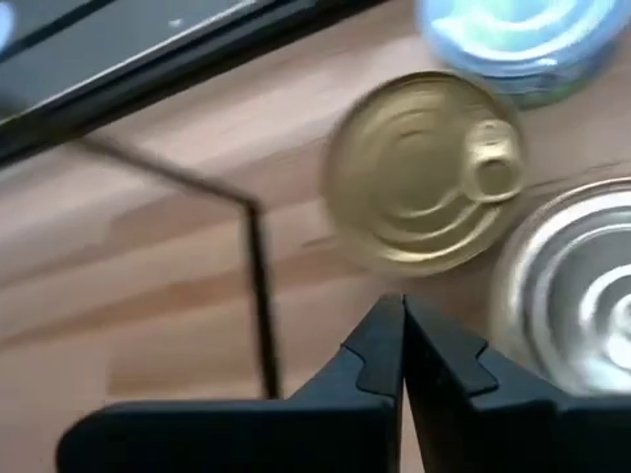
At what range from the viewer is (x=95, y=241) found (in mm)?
299

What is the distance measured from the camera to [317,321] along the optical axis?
0.713 ft

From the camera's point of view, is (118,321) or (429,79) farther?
(118,321)

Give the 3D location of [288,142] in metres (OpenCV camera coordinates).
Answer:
(-0.014, -0.053, 0.242)

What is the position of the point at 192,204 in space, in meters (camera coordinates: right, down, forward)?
(-0.073, -0.019, 0.266)

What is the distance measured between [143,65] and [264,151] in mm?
117

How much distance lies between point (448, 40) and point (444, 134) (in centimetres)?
4.1

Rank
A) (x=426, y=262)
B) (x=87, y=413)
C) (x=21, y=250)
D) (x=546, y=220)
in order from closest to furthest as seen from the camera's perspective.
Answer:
(x=546, y=220), (x=426, y=262), (x=87, y=413), (x=21, y=250)

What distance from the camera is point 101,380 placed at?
277 millimetres

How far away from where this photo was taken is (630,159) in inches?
6.36

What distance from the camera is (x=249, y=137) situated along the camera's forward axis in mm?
255

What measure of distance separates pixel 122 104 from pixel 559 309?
29.6 cm

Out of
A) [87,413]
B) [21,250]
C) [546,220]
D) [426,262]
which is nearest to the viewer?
[546,220]

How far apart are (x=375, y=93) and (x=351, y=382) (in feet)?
0.49

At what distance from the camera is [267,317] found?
0.756 feet

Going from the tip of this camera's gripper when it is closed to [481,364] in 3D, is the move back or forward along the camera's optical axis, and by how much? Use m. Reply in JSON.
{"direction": "back", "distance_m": 0.042}

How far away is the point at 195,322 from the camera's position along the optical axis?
0.25 metres

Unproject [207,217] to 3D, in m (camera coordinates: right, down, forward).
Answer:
(-0.063, -0.011, 0.260)

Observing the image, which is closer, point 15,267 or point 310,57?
point 310,57

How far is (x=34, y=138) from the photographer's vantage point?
340mm

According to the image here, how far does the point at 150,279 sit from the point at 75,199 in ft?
0.31

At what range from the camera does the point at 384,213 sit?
7.01 inches

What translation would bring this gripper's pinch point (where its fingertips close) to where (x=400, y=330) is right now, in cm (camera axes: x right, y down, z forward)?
(-0.7, -0.1, -2.7)

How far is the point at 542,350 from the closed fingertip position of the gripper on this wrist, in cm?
5.6

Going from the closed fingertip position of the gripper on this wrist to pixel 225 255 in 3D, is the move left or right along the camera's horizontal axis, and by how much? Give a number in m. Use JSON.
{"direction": "left", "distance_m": 0.074}

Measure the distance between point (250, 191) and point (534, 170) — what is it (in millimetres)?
151
